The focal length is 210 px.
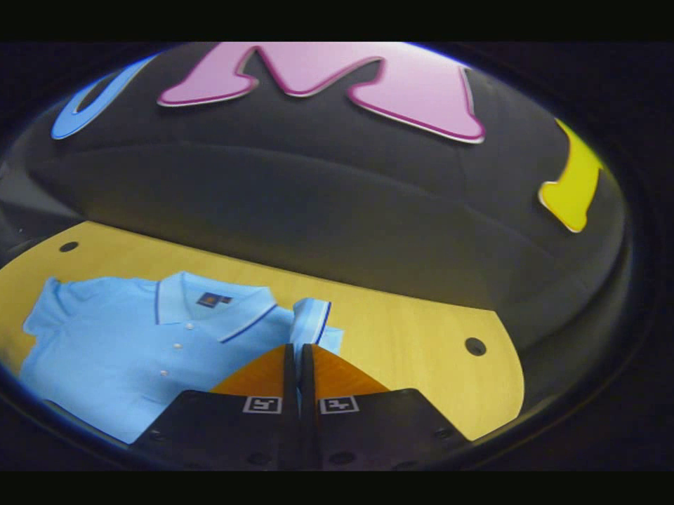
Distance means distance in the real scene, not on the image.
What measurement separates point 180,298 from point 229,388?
0.252 m

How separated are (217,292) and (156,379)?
186 mm

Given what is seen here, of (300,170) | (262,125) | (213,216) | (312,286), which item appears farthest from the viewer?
(312,286)

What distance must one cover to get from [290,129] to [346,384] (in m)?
0.261

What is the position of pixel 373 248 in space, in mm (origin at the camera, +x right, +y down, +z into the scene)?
(57, -7, 329)

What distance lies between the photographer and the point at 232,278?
0.332 m

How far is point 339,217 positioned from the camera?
0.952 feet

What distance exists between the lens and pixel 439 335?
1.123ft

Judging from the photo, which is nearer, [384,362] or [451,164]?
[451,164]

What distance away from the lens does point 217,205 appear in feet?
0.921

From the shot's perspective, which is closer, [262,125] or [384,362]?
[262,125]

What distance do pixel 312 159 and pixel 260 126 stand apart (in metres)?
0.079

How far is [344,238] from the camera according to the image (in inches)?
12.47

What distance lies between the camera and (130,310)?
0.571 ft

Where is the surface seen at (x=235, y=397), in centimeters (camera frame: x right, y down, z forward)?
(-3.7, 6.5, 5.7)

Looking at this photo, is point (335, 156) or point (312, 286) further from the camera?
point (312, 286)

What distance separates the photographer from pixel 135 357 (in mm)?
121

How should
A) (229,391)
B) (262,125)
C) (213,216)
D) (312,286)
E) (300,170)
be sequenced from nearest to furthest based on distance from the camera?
(229,391), (262,125), (300,170), (213,216), (312,286)

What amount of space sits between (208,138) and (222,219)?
15.7cm

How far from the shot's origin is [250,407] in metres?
0.052

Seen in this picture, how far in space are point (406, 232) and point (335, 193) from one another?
119mm

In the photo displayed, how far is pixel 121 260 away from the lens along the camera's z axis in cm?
24.8

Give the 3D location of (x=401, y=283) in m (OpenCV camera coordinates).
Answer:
(0.124, 0.062, 0.388)
